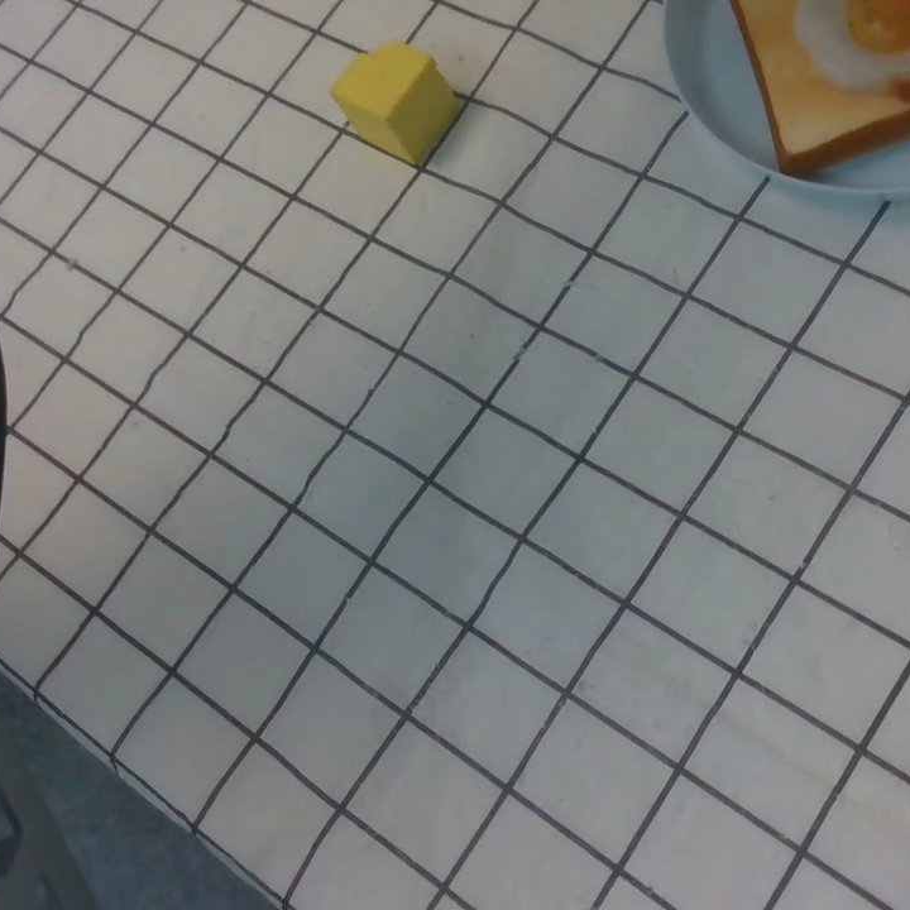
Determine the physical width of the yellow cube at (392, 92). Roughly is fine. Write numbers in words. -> five centimetres
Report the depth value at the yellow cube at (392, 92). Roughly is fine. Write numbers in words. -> forty-nine centimetres
